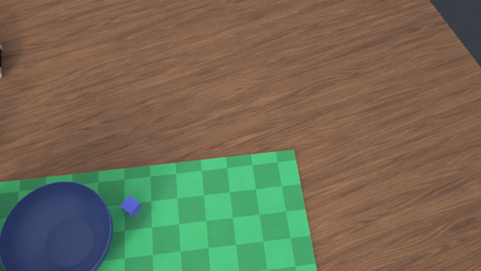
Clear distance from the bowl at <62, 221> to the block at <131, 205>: 22 millimetres
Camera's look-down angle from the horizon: 64°
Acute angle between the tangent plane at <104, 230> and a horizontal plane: 37°
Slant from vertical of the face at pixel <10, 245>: 23°
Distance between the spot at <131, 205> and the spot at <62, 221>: 122 millimetres
